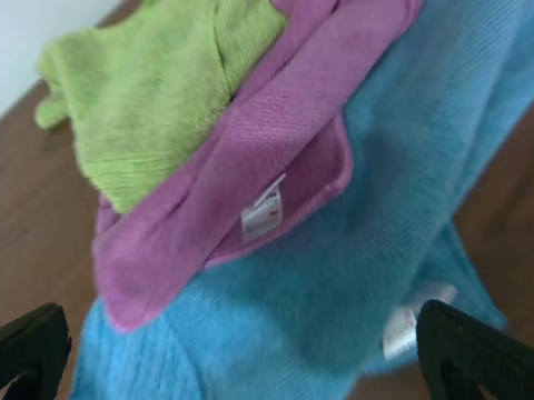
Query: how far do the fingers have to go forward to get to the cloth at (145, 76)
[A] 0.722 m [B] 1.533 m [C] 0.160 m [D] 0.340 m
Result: C
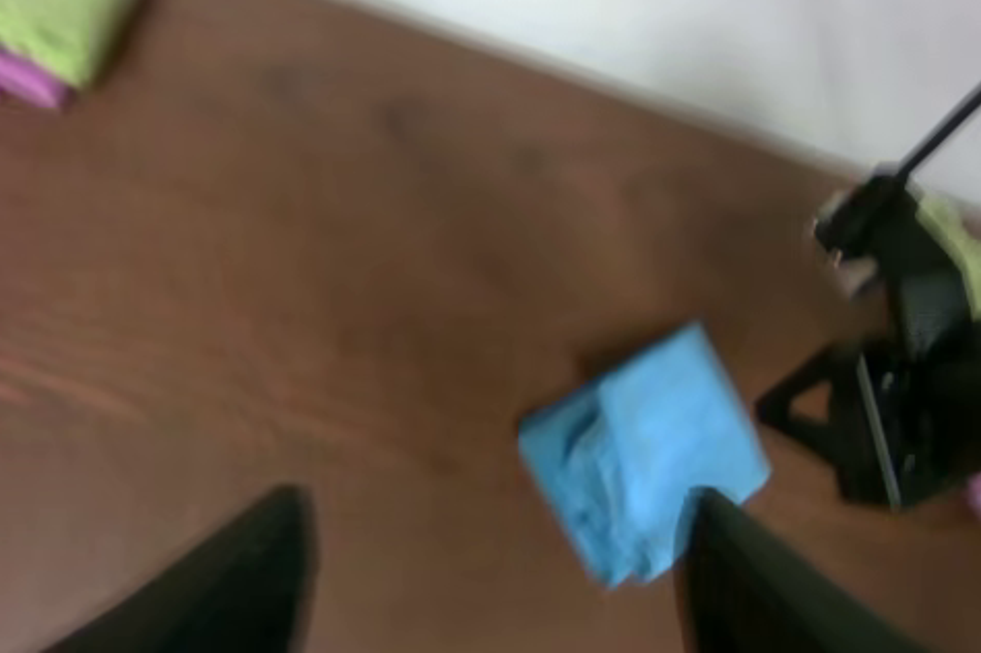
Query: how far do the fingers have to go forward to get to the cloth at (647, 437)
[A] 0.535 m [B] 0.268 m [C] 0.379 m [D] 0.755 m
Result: B
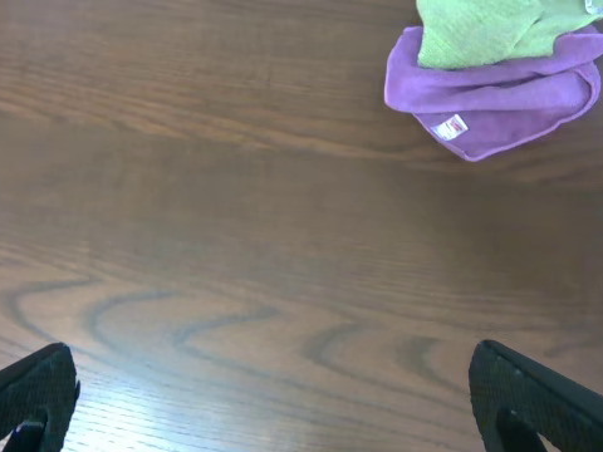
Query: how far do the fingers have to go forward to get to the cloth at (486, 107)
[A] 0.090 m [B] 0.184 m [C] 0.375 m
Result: C
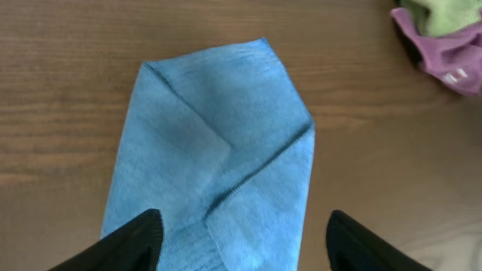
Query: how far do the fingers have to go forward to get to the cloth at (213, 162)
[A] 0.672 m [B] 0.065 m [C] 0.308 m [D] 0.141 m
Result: D
